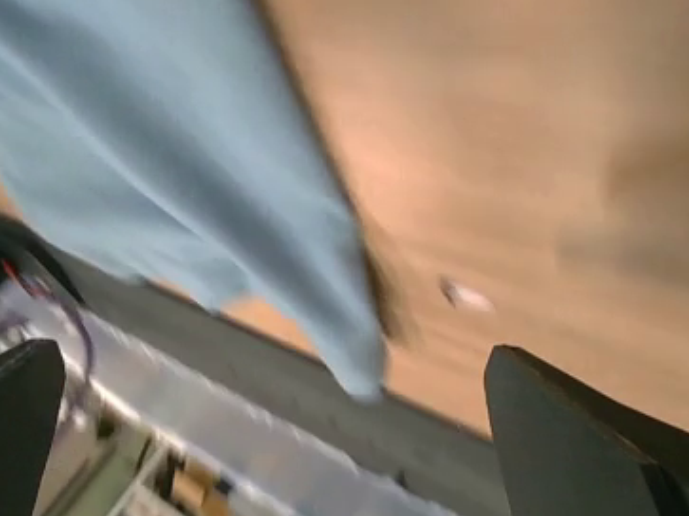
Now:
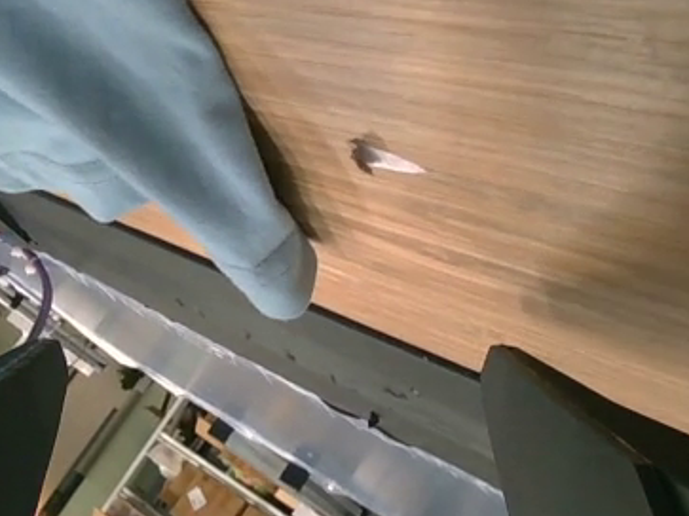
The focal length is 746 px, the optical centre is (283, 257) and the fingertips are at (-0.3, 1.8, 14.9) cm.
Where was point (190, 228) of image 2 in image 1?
[306, 327]
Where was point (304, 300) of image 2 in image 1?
[376, 382]
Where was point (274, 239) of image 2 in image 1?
[364, 337]
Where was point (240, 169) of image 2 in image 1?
[353, 288]
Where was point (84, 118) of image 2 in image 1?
[225, 234]
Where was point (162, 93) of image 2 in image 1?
[293, 223]
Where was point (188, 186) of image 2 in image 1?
[312, 295]
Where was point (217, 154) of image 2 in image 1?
[332, 273]
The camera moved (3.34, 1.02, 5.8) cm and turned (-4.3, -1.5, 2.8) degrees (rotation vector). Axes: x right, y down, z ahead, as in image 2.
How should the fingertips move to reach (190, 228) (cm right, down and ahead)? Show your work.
Match in image 1: (306, 327)
Lens distortion: small
Without the rotation = (306, 327) rotated by (4.3, 1.5, -2.8) degrees = (327, 269)
Disparity in x = 327 - 190 = 137 px
Pixels from centre = 327 - 283 = 44 px
Depth = (focal length * move right - pixels from centre * move ahead) / disparity = (746 * 3.34 - 44 * 5.8) / 137 = (2491.64 - 255.2) / 137 = 2236.44 / 137 = 16.3 cm
Right of the camera = (x - centre x) * depth / focal length = (190 - 283) * 16.3 / 746 = -2.0 cm
Down from the camera = (y - centre y) * depth / focal length = (228 - 257) * 16.3 / 746 = -0.6 cm
From the fingertips = (right, down, depth) - fingertips = (-2.0, -0.6, 16.3) - (-0.3, 1.8, 14.9) = (-1.7, -2.4, 1.4) cm
Would the fingertips close on that exact spot? no
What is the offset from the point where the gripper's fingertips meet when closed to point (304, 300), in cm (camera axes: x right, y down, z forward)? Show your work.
Match in image 1: (376, 382)
Lens distortion: small
Without the rotation = (376, 382) rotated by (4.3, 1.5, -2.8) degrees = (400, 320)
Disparity in x = 400 - 304 = 96 px
Pixels from centre = 400 - 283 = 117 px
Depth = (focal length * move right - pixels from centre * move ahead) / disparity = (746 * 3.34 - 117 * 5.8) / 96 = (2491.64 - 678.6) / 96 = 1813.04 / 96 = 18.9 cm
Right of the camera = (x - centre x) * depth / focal length = (304 - 283) * 18.9 / 746 = 0.5 cm
Down from the camera = (y - centre y) * depth / focal length = (300 - 257) * 18.9 / 746 = 1.1 cm
From the fingertips = (right, down, depth) - fingertips = (0.5, 1.1, 18.9) - (-0.3, 1.8, 14.9) = (0.8, -0.7, 4.0) cm
Would the fingertips close on that exact spot? no
